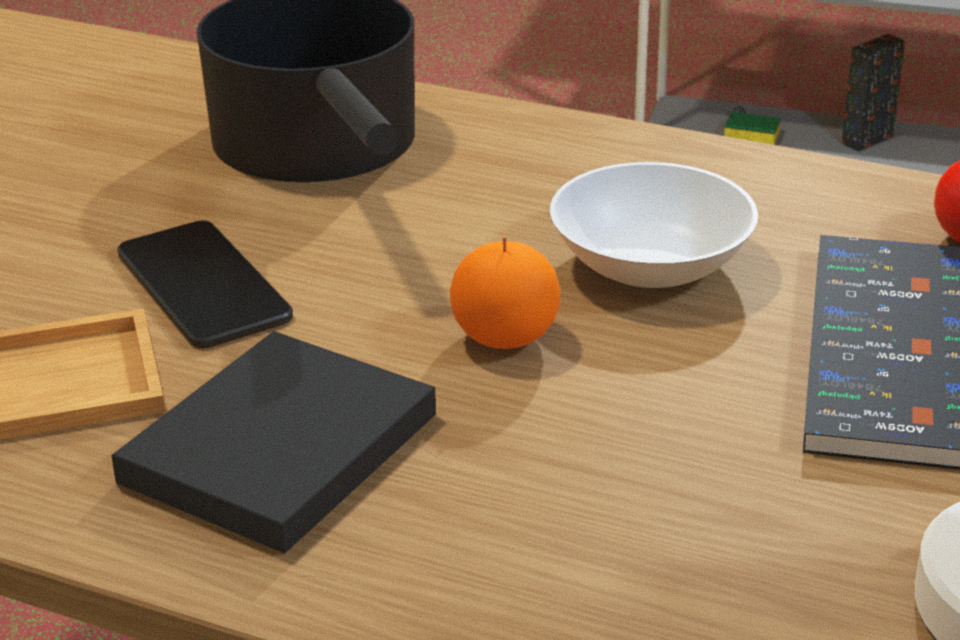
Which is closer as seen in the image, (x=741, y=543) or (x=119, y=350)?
(x=741, y=543)

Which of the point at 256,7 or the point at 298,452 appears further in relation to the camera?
the point at 256,7

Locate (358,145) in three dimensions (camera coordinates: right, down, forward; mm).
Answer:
(-93, -134, 1341)

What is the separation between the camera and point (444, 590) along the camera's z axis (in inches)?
37.31

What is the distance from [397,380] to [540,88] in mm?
2171

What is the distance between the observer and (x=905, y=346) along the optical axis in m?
1.116

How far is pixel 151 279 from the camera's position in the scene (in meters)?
1.211

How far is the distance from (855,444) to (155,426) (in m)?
0.417

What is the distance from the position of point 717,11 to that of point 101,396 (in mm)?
2577

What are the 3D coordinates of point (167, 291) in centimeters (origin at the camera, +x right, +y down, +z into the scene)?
(-21.4, -2.0, 119.7)

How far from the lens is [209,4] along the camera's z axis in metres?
3.551

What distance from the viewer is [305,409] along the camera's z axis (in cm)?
105.4

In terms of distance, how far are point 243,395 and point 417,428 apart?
108 millimetres

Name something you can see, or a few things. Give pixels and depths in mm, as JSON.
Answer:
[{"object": "box", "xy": [275, 439], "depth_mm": 1028}, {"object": "pot", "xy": [297, 103], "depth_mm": 1308}]

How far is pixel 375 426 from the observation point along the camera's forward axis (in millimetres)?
1038

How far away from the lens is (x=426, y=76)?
10.644 ft

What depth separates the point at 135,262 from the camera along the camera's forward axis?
4.038 ft

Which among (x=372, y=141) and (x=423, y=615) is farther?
(x=372, y=141)
